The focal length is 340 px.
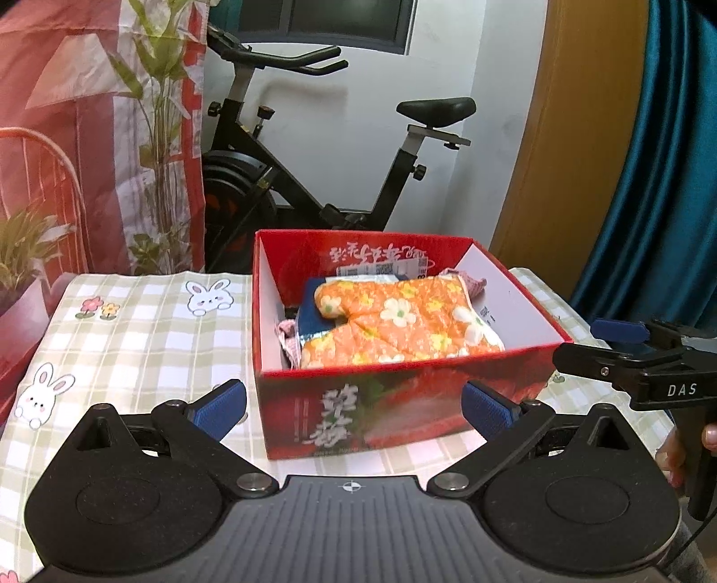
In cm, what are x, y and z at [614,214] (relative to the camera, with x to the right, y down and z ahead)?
(70.4, -24.2, 67.8)

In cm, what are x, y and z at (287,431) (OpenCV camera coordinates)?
(-5.5, 10.5, 26.0)

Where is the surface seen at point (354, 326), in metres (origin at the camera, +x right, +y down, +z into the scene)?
(0.001, 0.022, 0.331)

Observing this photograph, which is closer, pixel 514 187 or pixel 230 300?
pixel 230 300

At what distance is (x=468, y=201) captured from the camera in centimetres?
111.5

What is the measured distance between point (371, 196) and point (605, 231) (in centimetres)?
90.5

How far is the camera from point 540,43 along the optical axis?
0.562 m

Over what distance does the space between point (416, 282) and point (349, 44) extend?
1.181m

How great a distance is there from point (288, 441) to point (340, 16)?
58.30 inches

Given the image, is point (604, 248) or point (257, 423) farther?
point (604, 248)

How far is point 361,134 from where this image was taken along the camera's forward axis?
1188 millimetres

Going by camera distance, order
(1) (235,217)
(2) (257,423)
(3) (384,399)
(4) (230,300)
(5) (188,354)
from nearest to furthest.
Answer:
(3) (384,399) < (2) (257,423) < (5) (188,354) < (4) (230,300) < (1) (235,217)

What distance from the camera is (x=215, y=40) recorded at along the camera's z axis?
2.236 feet

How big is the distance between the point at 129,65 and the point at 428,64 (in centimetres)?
104.0

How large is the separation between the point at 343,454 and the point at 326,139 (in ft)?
3.922

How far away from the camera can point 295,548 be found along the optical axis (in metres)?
0.043

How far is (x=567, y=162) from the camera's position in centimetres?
64.6

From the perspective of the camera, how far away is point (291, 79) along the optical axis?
3.484ft

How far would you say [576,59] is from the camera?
0.490 meters

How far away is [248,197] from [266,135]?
1.168ft

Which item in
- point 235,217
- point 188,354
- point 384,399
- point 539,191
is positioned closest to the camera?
point 384,399

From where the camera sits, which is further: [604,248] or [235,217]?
[235,217]

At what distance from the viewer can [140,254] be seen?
679 millimetres
